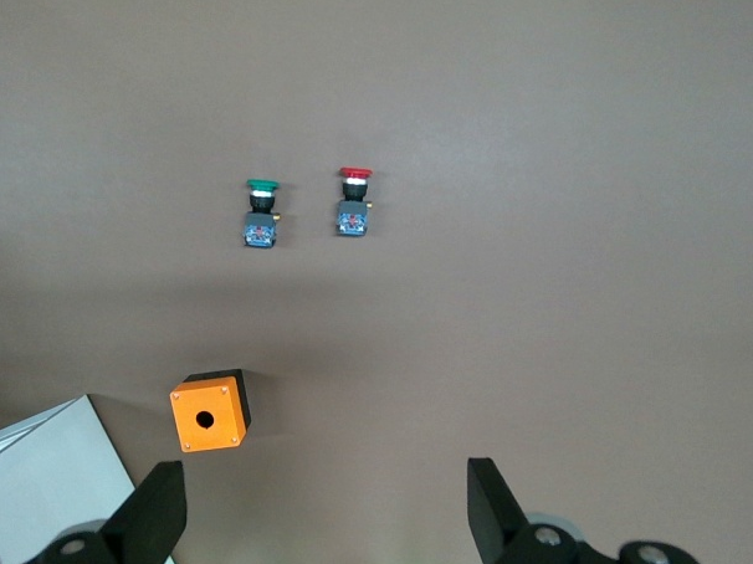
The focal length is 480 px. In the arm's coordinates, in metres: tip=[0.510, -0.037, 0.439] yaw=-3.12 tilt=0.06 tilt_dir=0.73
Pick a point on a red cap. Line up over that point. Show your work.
Red cap: pixel (351, 172)
Spot straight below the gripper: (362, 285)
Error right in the image ≈ -0.011 m
Error up in the image ≈ 0.136 m
Image right, in the arm's axes = (cos(yaw), sin(yaw)) = (cos(-3.12), sin(-3.12)) = (-1.000, -0.022)
Image up, in the arm's axes = (-sin(yaw), cos(yaw)) = (0.022, -1.000)
Move = error right × image right + error up × image up = -0.011 × (-1.000, -0.022) + 0.136 × (0.022, -1.000) = (0.014, -0.136) m
Target = tip + move = (0.510, -0.037) + (0.014, -0.136) = (0.524, -0.173) m
Distance to move = √(0.014² + (-0.136)²) = 0.137 m
Lined up before the move (within 0.02 m)? 0.137 ≥ 0.02, so no
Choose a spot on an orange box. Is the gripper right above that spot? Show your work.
Orange box: pixel (210, 401)
Spot straight below the gripper: (362, 285)
Error right in the image ≈ -0.179 m
Error up in the image ≈ -0.130 m
Image right, in the arm's axes = (cos(yaw), sin(yaw)) = (cos(-3.12), sin(-3.12)) = (-1.000, -0.022)
Image up, in the arm's axes = (-sin(yaw), cos(yaw)) = (0.022, -1.000)
Move = error right × image right + error up × image up = -0.179 × (-1.000, -0.022) + (-0.130) × (0.022, -1.000) = (0.176, 0.134) m
Target = tip + move = (0.510, -0.037) + (0.176, 0.134) = (0.686, 0.097) m
Distance to move = √(0.176² + 0.134²) = 0.221 m
Lined up (within 0.02 m)? 0.221 ≥ 0.02, so no
